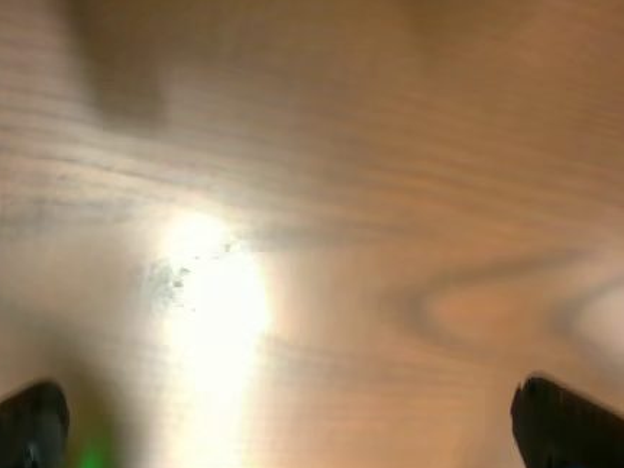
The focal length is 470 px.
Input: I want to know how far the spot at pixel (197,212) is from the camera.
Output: I'd estimate 0.180 m.
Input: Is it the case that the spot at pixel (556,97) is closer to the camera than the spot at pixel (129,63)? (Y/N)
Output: N
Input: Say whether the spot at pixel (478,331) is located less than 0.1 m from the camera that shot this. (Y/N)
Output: N
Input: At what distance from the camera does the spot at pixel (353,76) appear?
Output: It's 0.170 m away.
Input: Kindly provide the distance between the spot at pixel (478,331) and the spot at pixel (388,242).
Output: Roughly 0.083 m.
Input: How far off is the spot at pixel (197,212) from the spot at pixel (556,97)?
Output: Close to 0.152 m.
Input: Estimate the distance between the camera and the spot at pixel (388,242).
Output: Depth: 0.209 m.
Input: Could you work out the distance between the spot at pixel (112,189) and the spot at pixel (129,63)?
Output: About 0.045 m apart.
